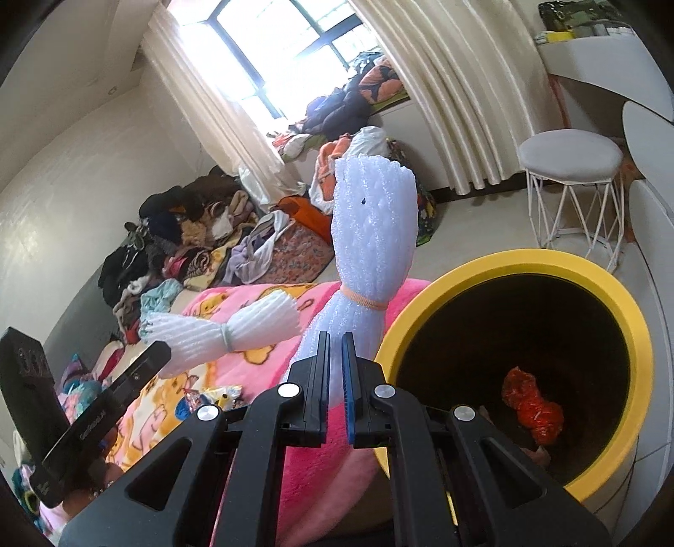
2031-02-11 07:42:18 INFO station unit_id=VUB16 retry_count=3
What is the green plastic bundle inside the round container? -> The plastic bundle inside the container is red, not green, and it looks like a crumpled, knotted bag or wrapper.
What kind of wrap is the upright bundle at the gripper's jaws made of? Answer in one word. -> Foam
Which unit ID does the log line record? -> The log line records the unit ID VUB16.
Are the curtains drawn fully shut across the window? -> No, they're open.
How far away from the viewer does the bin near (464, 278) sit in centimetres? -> 26.5
